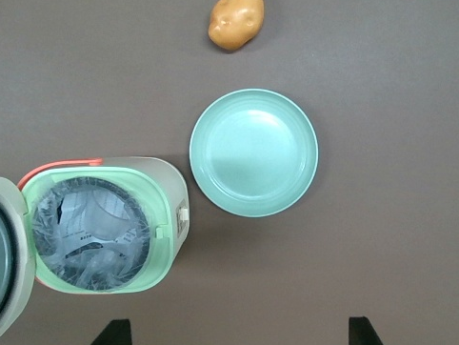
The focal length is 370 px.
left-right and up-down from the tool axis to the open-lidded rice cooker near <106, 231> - left 18.9 cm, down 3.7 cm
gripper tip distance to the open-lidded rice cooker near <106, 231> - 34.8 cm
